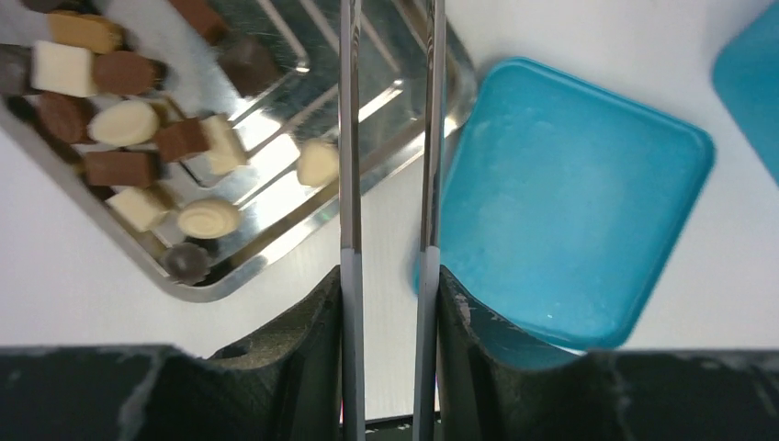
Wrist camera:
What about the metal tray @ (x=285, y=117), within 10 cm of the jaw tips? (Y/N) N
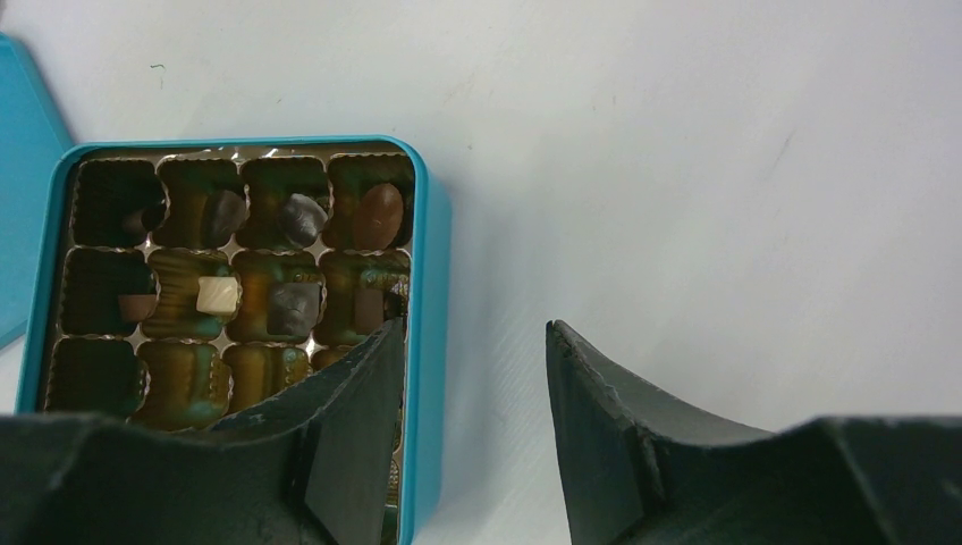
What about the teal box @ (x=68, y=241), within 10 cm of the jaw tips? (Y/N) N
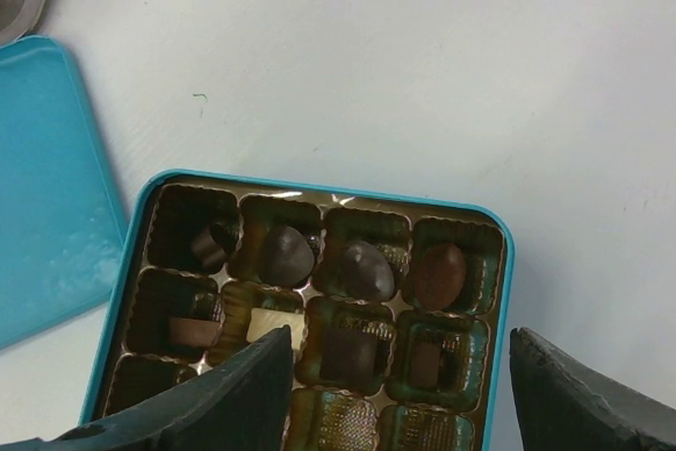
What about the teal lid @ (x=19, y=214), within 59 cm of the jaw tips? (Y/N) Y
